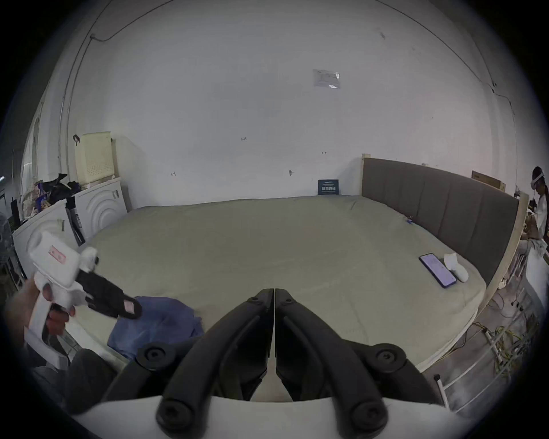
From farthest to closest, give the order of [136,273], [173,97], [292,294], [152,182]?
[152,182], [173,97], [136,273], [292,294]

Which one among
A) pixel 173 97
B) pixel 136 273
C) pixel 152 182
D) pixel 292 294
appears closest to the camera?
pixel 292 294

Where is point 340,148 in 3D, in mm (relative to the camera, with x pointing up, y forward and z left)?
(566, 1144, -527)

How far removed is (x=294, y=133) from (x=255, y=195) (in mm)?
562

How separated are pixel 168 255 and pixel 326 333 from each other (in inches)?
25.49

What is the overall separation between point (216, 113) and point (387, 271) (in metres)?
1.383

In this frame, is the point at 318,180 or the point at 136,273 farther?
the point at 318,180

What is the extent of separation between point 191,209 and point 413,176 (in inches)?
54.86

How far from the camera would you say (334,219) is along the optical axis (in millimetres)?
770

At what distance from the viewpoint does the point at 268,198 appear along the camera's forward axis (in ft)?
4.173

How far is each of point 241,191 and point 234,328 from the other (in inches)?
49.02

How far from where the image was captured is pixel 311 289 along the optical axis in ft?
1.253

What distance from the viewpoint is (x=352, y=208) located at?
89.0cm

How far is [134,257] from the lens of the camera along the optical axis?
50.3 centimetres

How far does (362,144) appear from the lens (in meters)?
1.124

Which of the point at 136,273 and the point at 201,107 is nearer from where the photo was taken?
the point at 136,273

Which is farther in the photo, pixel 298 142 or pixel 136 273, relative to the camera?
pixel 298 142

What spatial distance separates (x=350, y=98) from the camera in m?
0.978

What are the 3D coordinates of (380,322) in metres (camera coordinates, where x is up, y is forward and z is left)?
(-0.224, 0.258, -0.230)

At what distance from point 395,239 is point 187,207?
1315mm

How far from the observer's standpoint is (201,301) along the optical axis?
1.140 feet

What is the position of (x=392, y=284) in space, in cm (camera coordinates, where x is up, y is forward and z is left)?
(-17.7, 34.4, -32.2)

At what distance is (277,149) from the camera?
114.5 cm
